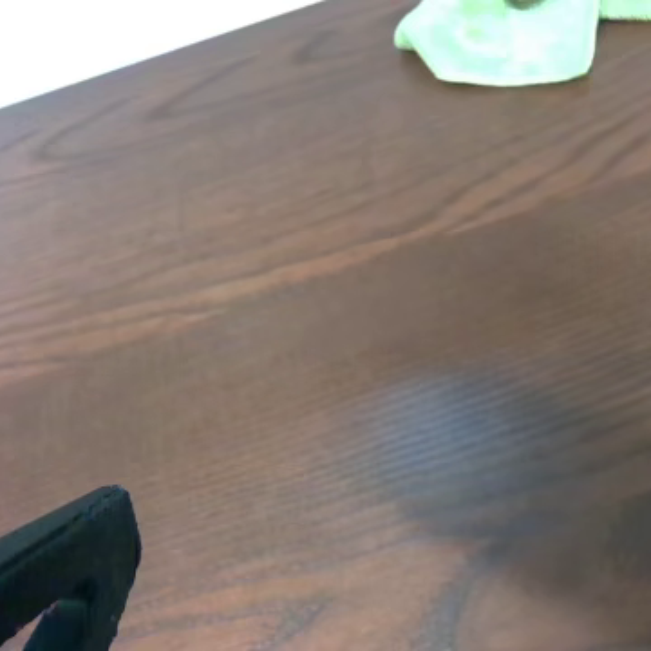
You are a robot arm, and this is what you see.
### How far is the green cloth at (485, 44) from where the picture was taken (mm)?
442 mm

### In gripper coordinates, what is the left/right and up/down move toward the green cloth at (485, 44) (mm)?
Right by 51 mm, up by 80 mm

